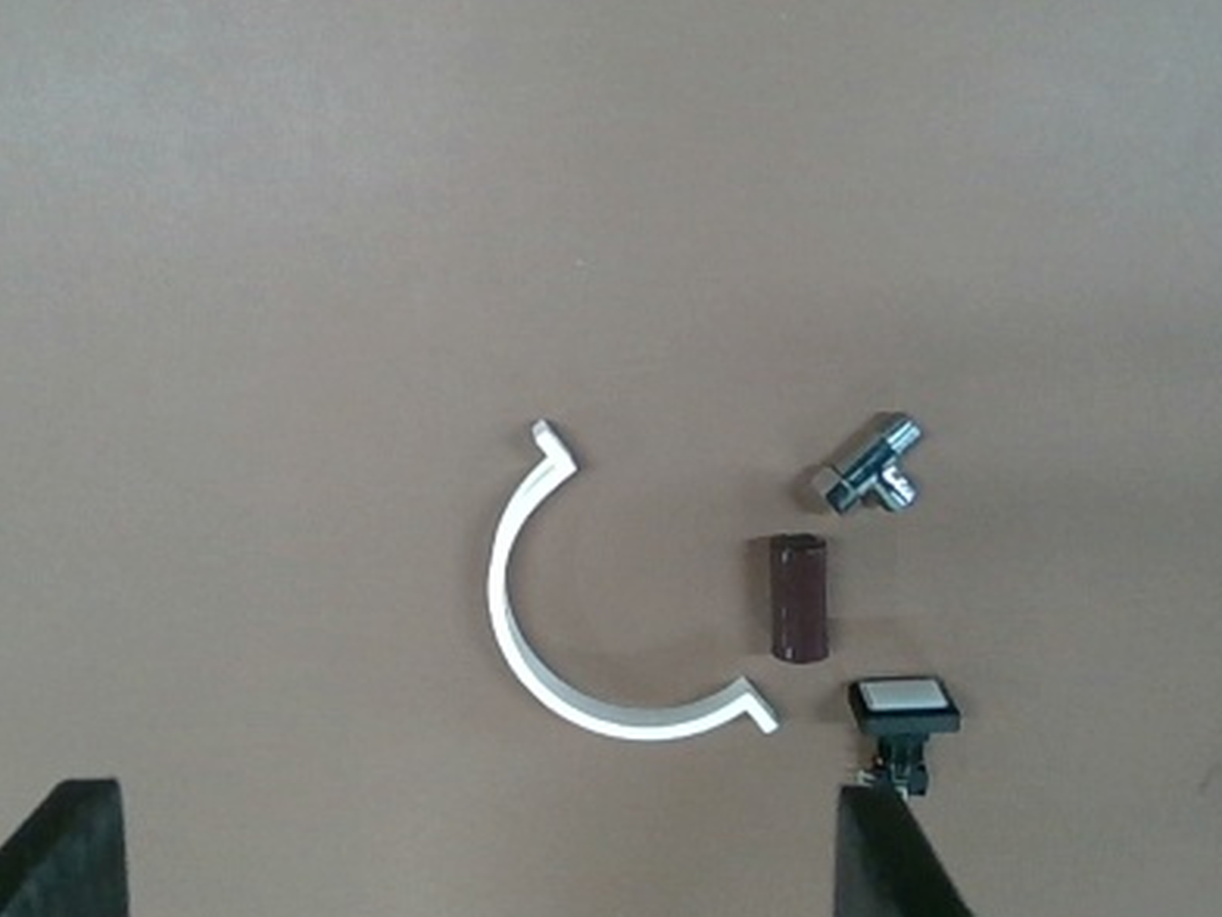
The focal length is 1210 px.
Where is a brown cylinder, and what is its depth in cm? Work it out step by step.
Position in the image: (799, 556)
Edge pixels: (799, 534), (799, 662)
Apparent span = 662 - 534 = 128 px
True span ≈ 6.6 cm
Depth = focal length × true span / apparent span = 1210 × 6.6 / 128 = 62.4 cm
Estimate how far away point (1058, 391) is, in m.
0.62
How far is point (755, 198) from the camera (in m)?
0.60
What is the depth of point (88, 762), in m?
0.65
